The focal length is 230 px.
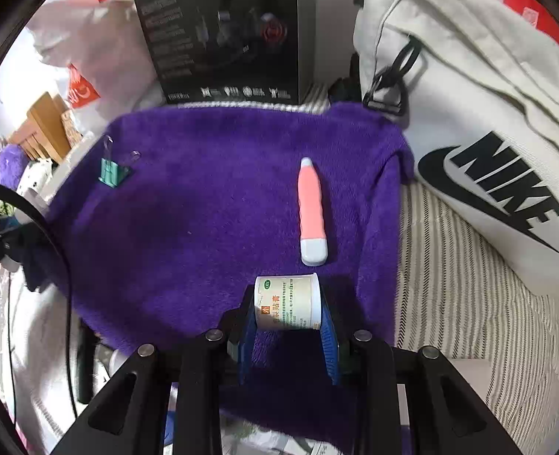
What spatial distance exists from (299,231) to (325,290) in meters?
0.06

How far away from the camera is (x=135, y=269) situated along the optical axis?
14.8 centimetres

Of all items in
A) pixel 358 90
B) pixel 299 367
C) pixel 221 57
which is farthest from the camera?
pixel 358 90

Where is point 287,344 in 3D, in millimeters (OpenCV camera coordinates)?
(4, 66, 117)

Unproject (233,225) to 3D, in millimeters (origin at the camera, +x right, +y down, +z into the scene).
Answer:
(-33, -2, 160)

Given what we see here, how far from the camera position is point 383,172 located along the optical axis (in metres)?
0.14

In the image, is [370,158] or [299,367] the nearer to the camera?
[299,367]

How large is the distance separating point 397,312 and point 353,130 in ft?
0.46

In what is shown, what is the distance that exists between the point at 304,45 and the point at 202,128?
149 millimetres

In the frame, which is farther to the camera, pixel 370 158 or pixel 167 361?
pixel 370 158

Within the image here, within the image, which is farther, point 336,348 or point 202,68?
point 202,68

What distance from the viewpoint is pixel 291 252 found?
146 millimetres

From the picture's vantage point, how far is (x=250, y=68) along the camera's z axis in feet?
0.71

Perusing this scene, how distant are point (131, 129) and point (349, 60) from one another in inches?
12.00

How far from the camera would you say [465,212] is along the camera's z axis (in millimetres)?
138

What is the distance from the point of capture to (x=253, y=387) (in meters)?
0.10

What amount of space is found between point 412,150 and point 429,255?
82 mm

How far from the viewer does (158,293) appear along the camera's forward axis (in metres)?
0.14

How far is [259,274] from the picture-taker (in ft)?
0.46

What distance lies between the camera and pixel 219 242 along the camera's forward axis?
0.505ft

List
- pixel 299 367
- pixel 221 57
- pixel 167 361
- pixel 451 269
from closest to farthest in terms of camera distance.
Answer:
pixel 167 361 → pixel 299 367 → pixel 451 269 → pixel 221 57

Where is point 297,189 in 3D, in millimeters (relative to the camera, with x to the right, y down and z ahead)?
(14, -29, 172)

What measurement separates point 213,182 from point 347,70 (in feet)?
0.83
